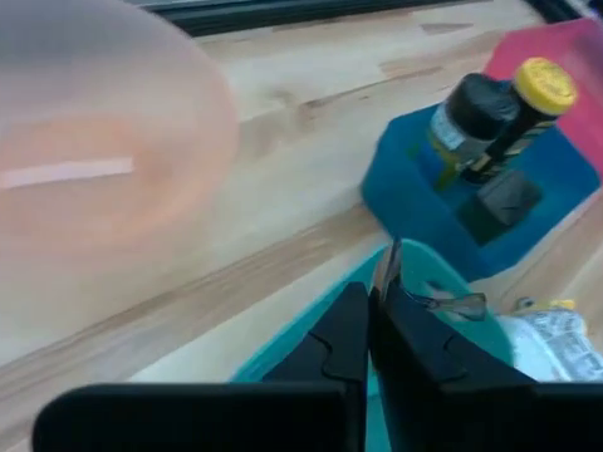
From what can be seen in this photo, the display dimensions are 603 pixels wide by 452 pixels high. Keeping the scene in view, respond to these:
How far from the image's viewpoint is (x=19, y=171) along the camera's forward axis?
9.97 inches

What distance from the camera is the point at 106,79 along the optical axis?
0.304 meters

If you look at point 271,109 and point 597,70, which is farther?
point 597,70

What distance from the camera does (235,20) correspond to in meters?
0.372

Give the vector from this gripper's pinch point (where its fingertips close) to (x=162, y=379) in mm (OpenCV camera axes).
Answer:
(-92, 61, 112)

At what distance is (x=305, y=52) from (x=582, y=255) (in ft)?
1.096

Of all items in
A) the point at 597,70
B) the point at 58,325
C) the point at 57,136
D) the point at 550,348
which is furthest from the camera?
the point at 597,70

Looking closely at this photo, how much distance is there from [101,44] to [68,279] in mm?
166

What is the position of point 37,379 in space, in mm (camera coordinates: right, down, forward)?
(-128, 75, 206)

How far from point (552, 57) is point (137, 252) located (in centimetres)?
58.3

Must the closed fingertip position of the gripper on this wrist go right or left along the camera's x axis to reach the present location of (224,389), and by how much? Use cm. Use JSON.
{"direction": "left", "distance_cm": 2.6}

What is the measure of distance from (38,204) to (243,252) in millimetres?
120

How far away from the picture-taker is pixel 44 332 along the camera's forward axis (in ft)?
0.711

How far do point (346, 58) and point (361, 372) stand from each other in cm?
39.8

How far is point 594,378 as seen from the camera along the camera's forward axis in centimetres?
25.7

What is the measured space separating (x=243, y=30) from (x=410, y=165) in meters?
0.220

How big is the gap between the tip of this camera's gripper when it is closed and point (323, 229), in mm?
190

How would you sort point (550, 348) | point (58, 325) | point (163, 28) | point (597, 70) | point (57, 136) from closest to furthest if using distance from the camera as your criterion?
point (58, 325) < point (550, 348) < point (57, 136) < point (163, 28) < point (597, 70)

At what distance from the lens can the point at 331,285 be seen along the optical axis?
0.908 feet

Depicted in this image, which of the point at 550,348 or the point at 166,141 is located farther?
the point at 166,141

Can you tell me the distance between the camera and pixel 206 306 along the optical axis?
24.6 centimetres

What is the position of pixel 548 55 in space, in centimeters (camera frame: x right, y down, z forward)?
(33.1, -22.9, 51.9)

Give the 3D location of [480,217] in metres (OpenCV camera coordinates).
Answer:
(0.111, -0.005, 0.243)

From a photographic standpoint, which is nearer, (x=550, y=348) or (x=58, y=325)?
(x=58, y=325)

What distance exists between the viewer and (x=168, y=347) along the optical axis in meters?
0.229

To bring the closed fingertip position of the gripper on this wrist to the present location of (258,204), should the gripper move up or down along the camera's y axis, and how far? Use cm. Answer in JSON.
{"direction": "up", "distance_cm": 3.6}

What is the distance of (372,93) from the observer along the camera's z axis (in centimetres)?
39.4
